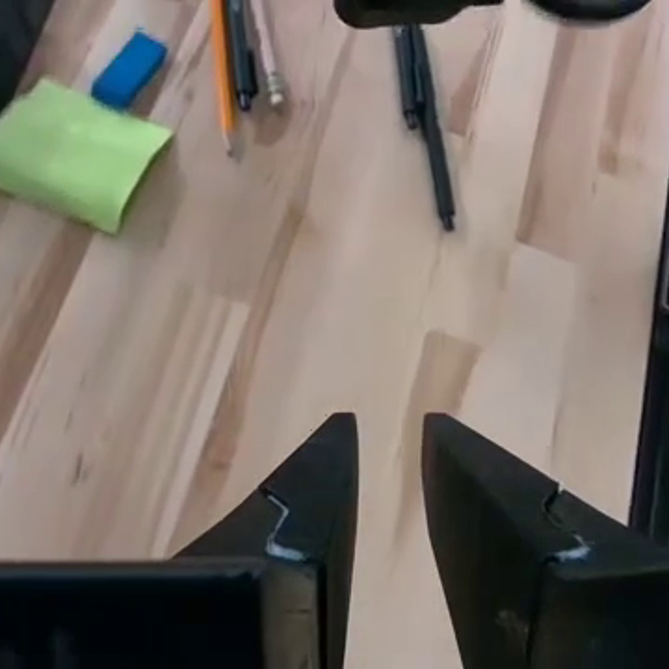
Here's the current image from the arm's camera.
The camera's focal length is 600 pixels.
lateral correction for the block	13.2 cm to the left
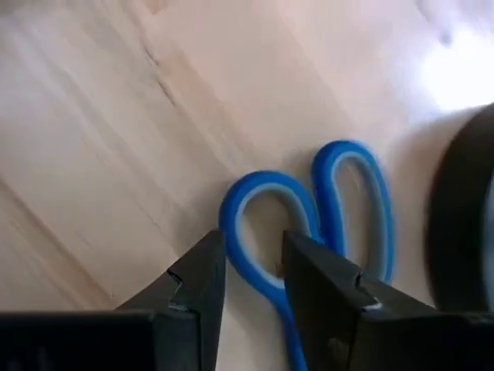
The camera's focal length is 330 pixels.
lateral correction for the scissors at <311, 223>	2.3 cm to the right
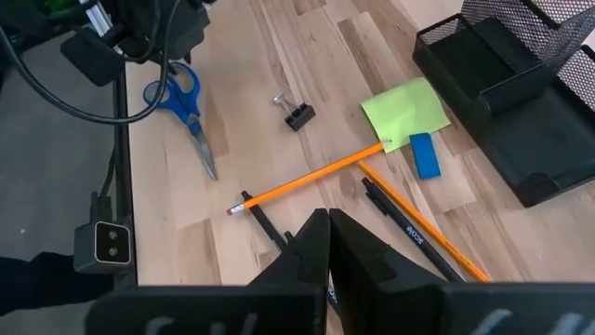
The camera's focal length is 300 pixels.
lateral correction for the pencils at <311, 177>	0.2 cm to the left
